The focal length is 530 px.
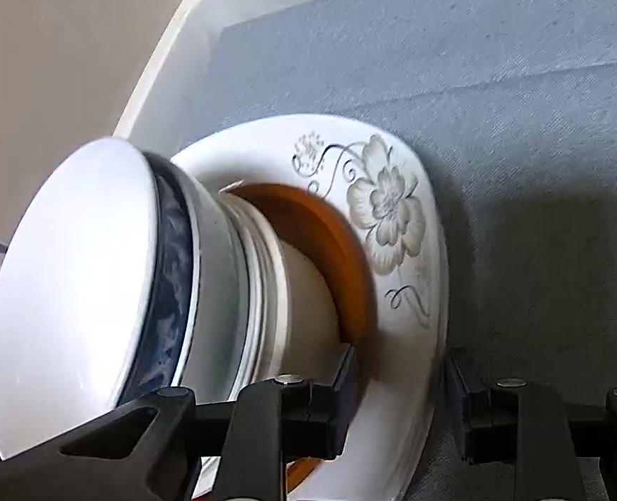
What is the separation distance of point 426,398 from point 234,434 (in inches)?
3.78

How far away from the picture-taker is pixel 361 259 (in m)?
0.201

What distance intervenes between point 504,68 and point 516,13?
3.5 cm

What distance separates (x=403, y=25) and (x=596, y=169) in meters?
0.139

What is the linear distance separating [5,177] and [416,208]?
232mm

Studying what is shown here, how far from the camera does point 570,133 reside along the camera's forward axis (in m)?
0.192

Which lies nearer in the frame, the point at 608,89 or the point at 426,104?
the point at 608,89

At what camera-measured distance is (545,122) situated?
201 mm

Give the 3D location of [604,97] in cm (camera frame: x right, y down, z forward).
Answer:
(12.0, -6.4, 18.7)

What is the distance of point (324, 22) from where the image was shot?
0.302m

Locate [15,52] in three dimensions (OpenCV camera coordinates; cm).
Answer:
(-17.9, -11.2, 26.5)

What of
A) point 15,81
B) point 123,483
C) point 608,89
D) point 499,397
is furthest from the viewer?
point 15,81

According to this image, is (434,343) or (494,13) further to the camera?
(494,13)

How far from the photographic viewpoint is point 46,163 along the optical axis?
290 millimetres

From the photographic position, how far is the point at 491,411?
0.306ft

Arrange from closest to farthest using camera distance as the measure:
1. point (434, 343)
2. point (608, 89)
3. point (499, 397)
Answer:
point (499, 397)
point (434, 343)
point (608, 89)

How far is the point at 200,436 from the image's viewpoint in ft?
0.305

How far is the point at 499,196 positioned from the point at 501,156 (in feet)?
0.062

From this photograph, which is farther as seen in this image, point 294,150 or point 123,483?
point 294,150

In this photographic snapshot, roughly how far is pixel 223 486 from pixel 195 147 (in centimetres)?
23.0

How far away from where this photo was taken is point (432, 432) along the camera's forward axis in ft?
0.601

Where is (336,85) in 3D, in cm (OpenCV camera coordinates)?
(1.4, -8.9, 27.9)

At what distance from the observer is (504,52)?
22.6cm
